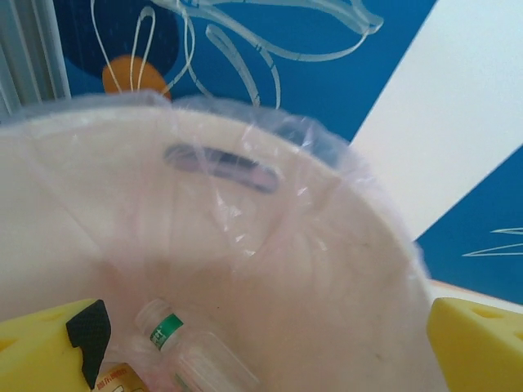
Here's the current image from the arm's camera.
How much should the hand move in the plane perpendicular to the gripper's axis to point right at the white-ended bottle at 206,367?
=> Left 6.5 cm, then down 25.4 cm
The white-ended bottle at 206,367 — depth?
=> 35.5 cm
